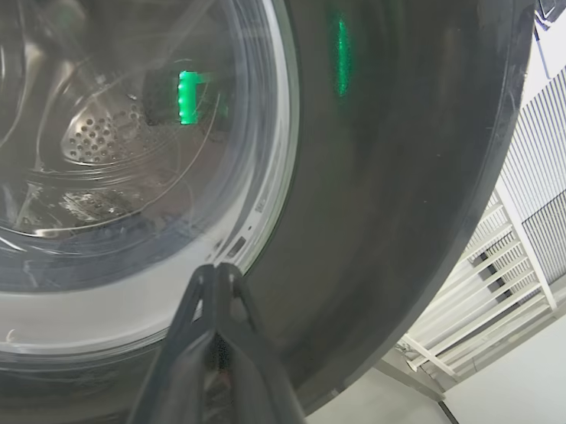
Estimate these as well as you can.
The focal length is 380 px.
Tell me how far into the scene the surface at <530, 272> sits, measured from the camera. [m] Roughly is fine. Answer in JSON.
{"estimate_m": 1.9}
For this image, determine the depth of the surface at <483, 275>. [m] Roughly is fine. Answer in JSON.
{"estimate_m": 1.9}
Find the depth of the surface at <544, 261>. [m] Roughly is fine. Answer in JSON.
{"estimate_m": 1.9}
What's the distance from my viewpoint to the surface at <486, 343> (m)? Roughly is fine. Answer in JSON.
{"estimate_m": 2.1}
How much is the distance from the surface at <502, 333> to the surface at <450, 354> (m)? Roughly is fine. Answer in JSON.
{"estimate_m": 0.3}
